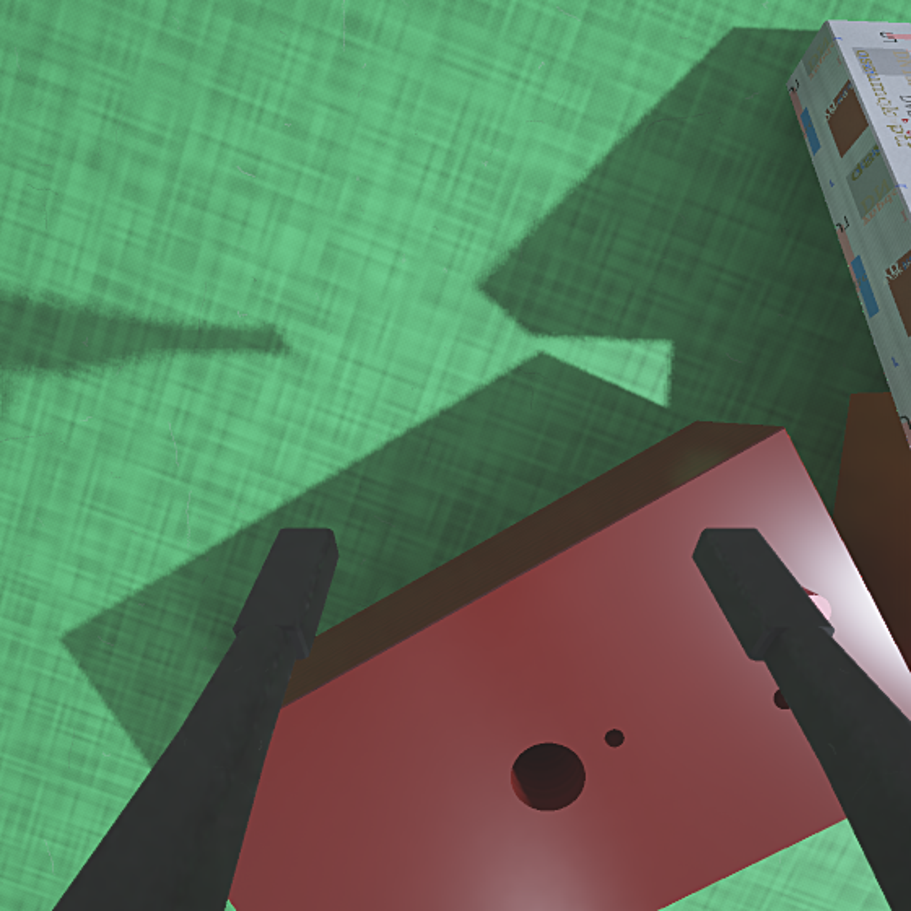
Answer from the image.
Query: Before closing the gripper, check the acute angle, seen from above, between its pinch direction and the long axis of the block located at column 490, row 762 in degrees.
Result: 30
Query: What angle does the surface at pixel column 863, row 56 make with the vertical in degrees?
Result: 62
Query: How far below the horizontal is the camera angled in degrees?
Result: 84
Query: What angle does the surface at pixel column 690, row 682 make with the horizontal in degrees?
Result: 0
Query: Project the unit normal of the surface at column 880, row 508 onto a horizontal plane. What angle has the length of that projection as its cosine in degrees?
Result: 0
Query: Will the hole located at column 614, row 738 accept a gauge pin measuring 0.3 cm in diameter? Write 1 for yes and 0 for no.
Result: 1
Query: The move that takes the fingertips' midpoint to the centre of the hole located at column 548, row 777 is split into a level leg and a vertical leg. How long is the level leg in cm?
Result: 8.9
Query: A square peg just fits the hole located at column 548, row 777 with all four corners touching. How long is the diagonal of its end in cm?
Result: 2.3
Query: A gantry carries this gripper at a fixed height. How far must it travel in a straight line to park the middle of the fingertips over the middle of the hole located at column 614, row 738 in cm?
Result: 8.2
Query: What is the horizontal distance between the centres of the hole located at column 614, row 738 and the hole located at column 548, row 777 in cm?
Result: 2.4
